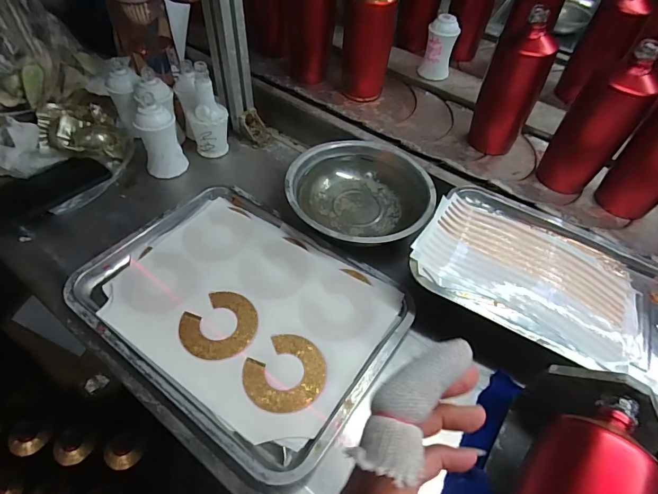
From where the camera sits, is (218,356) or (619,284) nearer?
(218,356)

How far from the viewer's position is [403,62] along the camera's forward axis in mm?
822

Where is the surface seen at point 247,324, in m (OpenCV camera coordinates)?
(-0.092, 0.087, 0.452)

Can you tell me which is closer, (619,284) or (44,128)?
(619,284)

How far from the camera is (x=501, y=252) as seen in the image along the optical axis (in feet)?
1.593

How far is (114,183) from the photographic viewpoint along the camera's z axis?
59.3 centimetres

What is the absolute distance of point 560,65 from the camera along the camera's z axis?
0.819m

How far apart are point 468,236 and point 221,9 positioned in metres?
0.443

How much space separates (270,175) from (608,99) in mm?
482

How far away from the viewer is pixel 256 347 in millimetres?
434

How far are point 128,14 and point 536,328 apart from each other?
0.701m

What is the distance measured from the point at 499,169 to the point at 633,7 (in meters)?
0.360

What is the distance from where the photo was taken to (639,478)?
0.269m

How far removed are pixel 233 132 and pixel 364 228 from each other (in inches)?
11.87

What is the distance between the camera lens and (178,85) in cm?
62.0

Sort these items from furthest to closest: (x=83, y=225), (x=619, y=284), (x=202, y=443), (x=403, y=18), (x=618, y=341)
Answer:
(x=403, y=18), (x=83, y=225), (x=619, y=284), (x=618, y=341), (x=202, y=443)

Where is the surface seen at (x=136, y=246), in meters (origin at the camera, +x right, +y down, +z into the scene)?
(-0.243, -0.001, 0.505)

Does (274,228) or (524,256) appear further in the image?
(274,228)

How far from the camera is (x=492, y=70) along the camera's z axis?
0.602 meters

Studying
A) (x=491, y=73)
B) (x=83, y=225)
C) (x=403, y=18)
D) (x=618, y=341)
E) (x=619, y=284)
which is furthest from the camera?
(x=403, y=18)

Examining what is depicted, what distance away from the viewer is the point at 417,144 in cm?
65.7

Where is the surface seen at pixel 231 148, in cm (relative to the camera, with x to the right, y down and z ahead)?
(-16.4, -16.4, 66.7)

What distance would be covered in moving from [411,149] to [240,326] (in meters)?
0.397
